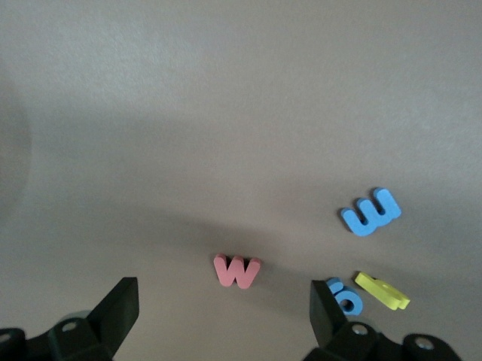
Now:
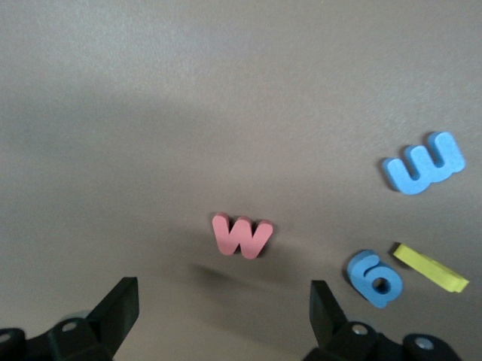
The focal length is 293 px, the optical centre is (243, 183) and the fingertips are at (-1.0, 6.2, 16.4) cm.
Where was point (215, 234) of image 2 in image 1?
[216, 271]
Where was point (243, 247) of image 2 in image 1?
[238, 280]
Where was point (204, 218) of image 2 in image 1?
[207, 257]
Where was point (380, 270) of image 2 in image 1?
[345, 293]
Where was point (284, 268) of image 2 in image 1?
[271, 294]
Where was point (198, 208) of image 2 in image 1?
[202, 250]
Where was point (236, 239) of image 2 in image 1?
[233, 274]
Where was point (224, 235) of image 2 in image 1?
[223, 272]
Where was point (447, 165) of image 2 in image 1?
[388, 213]
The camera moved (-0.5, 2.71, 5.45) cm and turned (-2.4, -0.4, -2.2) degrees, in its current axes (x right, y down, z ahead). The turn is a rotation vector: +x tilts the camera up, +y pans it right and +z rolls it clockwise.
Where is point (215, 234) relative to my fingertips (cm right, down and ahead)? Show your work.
In image 1: (216, 271)
Lens distortion: small
Corrected for the turn = (216, 271) rotated by (2.4, 0.4, 2.2) degrees = (215, 257)
Disparity in y = 257 - 234 = 23 px
Pixels from centre = 257 - 183 = 74 px
Depth = (focal length * move down - pixels from centre * move ahead) / disparity = (293 * 2.71 - 74 * 5.45) / 23 = (794.03 - 403.3) / 23 = 390.73 / 23 = 17.0 cm
Right of the camera = (x - centre x) * depth / focal length = (215 - 243) * 17.0 / 293 = -1.6 cm
Down from the camera = (y - centre y) * depth / focal length = (234 - 183) * 17.0 / 293 = 3.0 cm
Offset = (right, down, depth) - fingertips = (-1.6, 3.0, 17.0) - (-1.0, 6.2, 16.4) = (-0.6, -3.2, 0.6) cm
Would the fingertips close on that exact spot? no
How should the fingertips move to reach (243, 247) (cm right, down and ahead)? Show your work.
In image 1: (238, 280)
Lens distortion: small
Corrected for the turn = (238, 280) rotated by (2.4, 0.4, 2.2) degrees = (237, 266)
Disparity in y = 266 - 247 = 19 px
Pixels from centre = 266 - 183 = 83 px
Depth = (focal length * move down - pixels from centre * move ahead) / disparity = (293 * 2.71 - 83 * 5.45) / 19 = (794.03 - 452.35) / 19 = 341.68 / 19 = 18.0 cm
Right of the camera = (x - centre x) * depth / focal length = (243 - 243) * 18.0 / 293 = 0.0 cm
Down from the camera = (y - centre y) * depth / focal length = (247 - 183) * 18.0 / 293 = 3.9 cm
Offset = (right, down, depth) - fingertips = (0.0, 3.9, 18.0) - (-1.0, 6.2, 16.4) = (1.0, -2.3, 1.6) cm
Would the fingertips close on that exact spot? no
